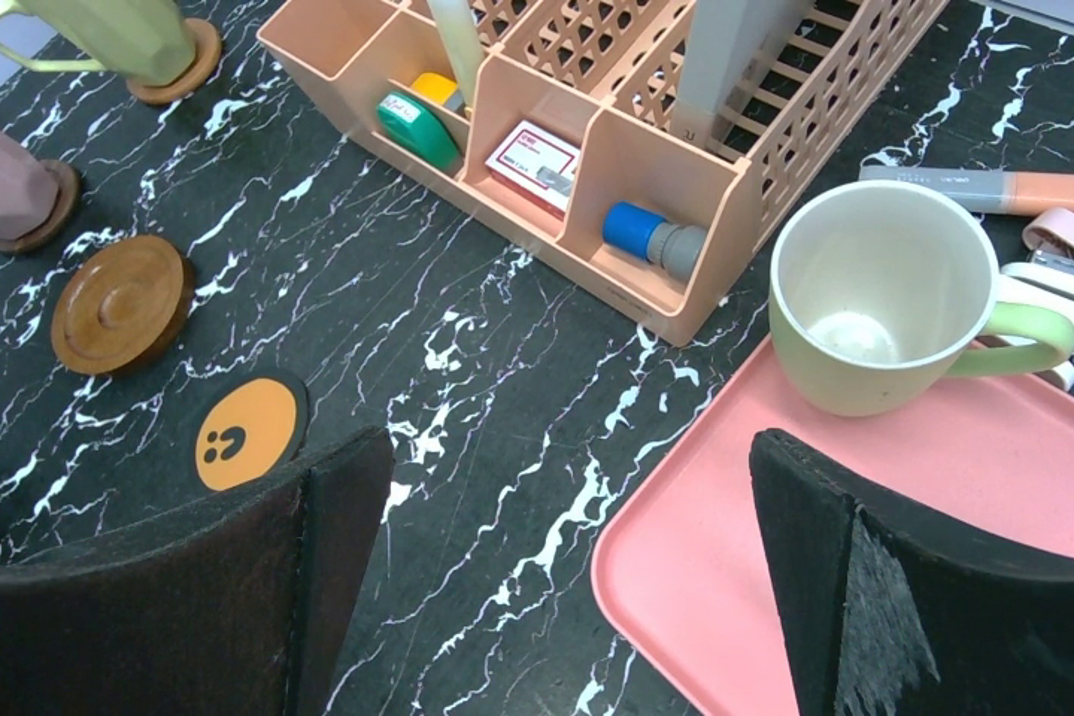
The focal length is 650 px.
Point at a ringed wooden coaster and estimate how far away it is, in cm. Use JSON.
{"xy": [123, 306], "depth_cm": 46.2}
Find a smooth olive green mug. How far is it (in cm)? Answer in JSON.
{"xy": [882, 264], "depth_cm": 29.7}
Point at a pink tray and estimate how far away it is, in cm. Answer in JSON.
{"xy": [997, 451], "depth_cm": 30.6}
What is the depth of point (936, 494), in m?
0.306
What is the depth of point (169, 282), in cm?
45.6
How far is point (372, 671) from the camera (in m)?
0.338
